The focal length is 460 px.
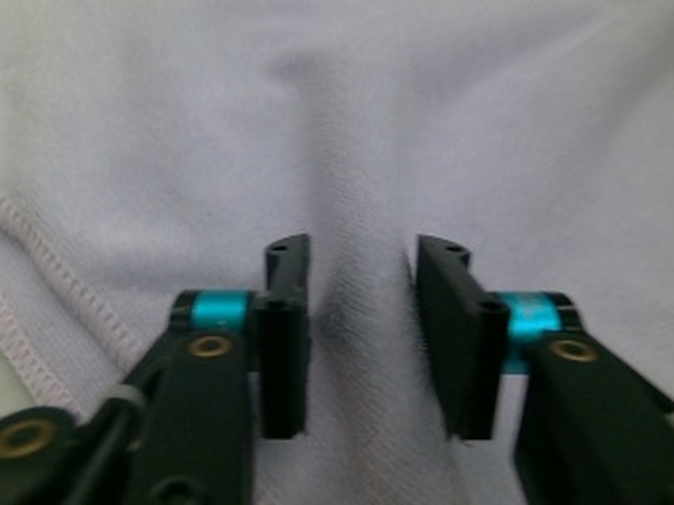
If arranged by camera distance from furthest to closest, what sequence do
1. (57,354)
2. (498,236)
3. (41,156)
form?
(498,236) → (41,156) → (57,354)

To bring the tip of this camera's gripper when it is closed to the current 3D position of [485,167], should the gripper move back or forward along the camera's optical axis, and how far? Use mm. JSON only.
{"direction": "forward", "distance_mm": 40}

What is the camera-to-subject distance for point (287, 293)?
7.5cm

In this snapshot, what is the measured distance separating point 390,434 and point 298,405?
2.2 cm

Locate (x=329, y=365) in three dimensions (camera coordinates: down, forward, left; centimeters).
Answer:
(2.3, 9.4, 0.2)

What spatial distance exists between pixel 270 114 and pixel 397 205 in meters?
0.053

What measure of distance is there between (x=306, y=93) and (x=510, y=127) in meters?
0.075

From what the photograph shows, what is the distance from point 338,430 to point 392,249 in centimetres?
4.6

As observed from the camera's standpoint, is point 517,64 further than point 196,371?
Yes

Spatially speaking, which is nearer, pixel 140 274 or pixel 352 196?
pixel 140 274

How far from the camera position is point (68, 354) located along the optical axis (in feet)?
0.281

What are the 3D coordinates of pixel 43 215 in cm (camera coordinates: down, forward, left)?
(-0.8, 9.8, 6.5)

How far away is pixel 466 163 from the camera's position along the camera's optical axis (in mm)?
154

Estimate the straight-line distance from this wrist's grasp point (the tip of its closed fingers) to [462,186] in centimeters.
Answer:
5.5

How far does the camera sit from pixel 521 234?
13.5 cm

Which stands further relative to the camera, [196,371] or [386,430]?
[386,430]

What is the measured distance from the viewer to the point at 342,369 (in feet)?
0.306

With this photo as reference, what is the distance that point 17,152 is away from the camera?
0.364 feet

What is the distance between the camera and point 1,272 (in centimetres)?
9.8

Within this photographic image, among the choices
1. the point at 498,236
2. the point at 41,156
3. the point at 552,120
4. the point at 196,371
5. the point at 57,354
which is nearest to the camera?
the point at 196,371

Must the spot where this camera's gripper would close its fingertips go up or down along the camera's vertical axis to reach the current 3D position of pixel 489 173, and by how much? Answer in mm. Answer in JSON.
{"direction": "up", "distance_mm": 33}

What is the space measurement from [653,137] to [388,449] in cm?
17.2

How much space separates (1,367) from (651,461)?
11.9 cm

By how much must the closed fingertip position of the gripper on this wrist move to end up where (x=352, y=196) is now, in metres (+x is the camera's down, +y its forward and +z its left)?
(-0.022, 0.007, 0.001)

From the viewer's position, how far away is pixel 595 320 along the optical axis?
11.9cm

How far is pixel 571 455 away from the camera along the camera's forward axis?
0.058 metres

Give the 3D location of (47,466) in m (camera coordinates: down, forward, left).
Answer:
(0.024, 0.049, 0.032)
